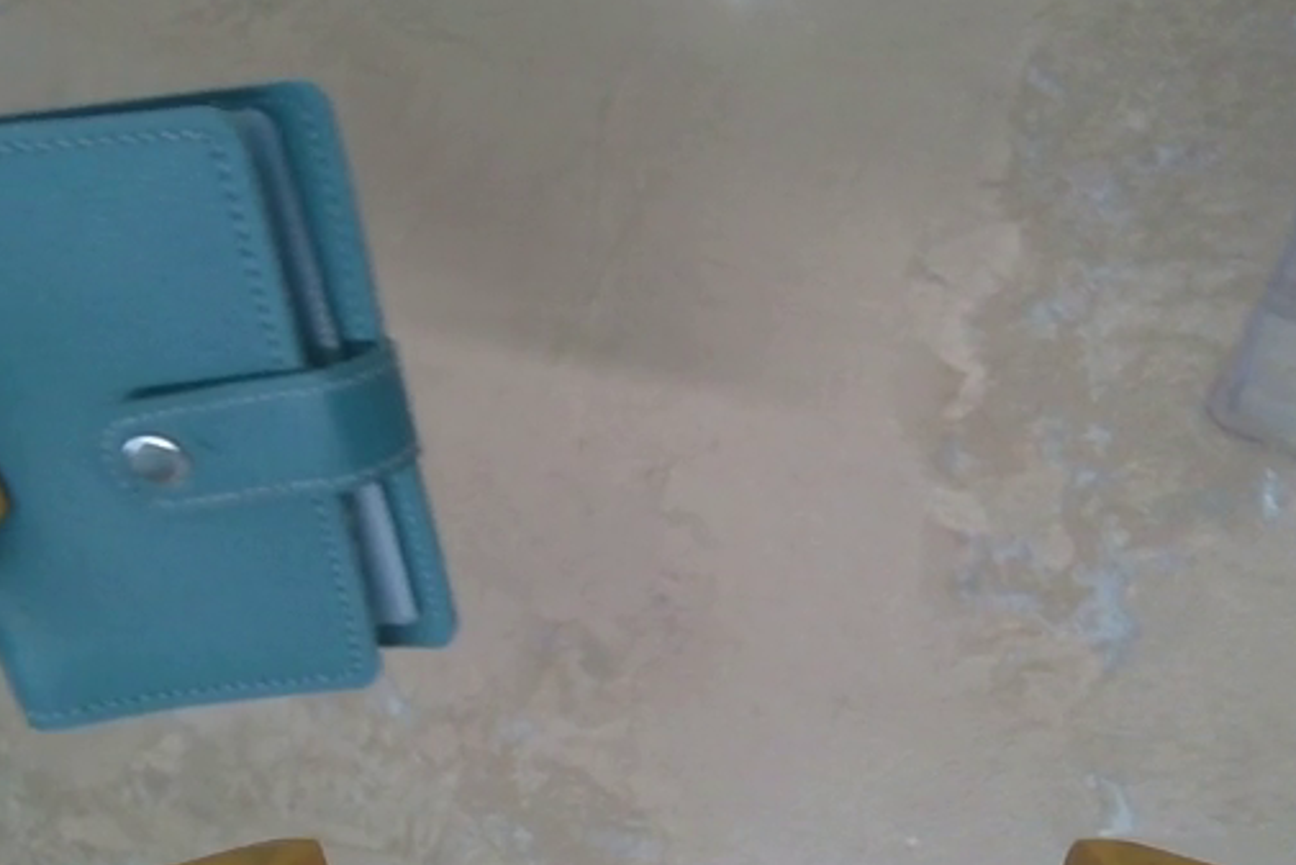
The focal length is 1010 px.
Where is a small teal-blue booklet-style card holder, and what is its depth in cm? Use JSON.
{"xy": [124, 291], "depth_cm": 15.7}
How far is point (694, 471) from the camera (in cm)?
28.6
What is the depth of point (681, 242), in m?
0.29
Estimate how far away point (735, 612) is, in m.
0.28
